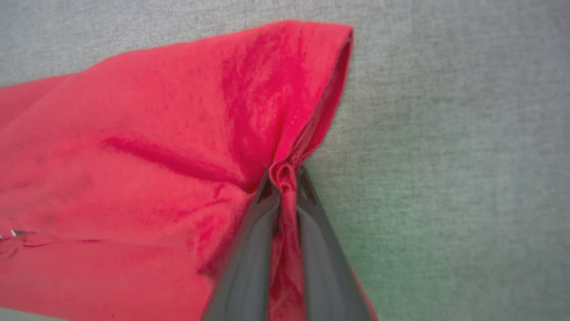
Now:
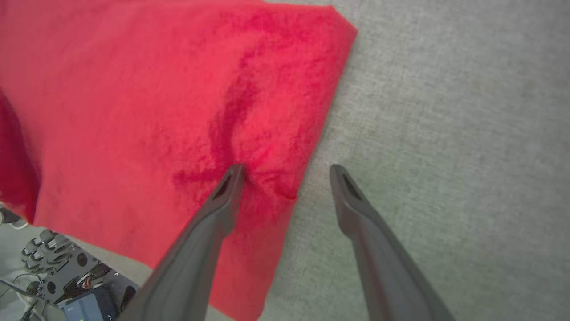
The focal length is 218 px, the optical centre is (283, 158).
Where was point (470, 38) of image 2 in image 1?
[160, 18]
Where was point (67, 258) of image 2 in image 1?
out of view
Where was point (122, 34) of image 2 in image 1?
out of view
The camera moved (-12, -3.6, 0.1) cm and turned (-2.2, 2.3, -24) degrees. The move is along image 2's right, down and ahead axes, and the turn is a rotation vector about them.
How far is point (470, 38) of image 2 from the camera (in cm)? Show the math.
In image 1: (160, 18)
Lens distortion: too large to triangulate
Depth ≈ 9.9 cm
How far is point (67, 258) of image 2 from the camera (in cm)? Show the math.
In image 1: out of view, so can't triangulate
Depth ≈ 38.1 cm
